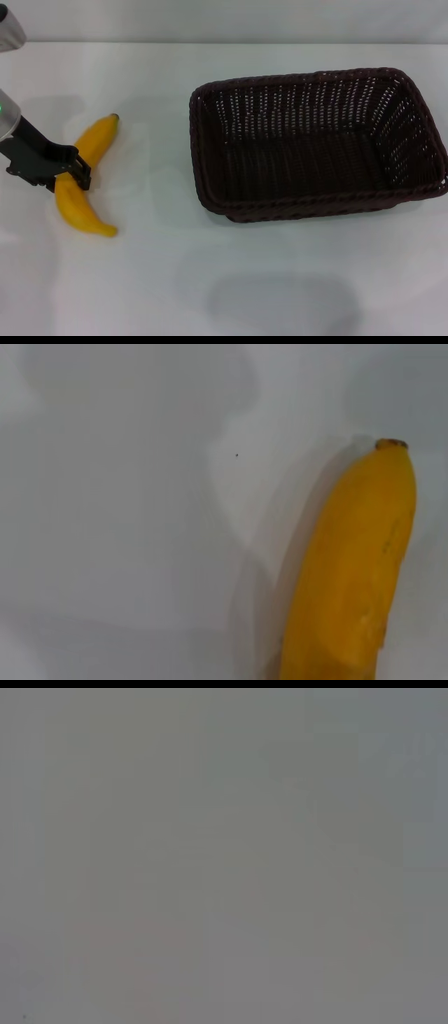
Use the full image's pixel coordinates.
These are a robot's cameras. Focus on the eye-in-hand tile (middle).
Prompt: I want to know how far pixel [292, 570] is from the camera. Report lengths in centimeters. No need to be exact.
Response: 24 cm.

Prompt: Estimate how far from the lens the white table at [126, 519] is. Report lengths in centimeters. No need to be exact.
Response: 22 cm.

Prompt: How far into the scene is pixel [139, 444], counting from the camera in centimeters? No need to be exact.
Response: 22 cm.

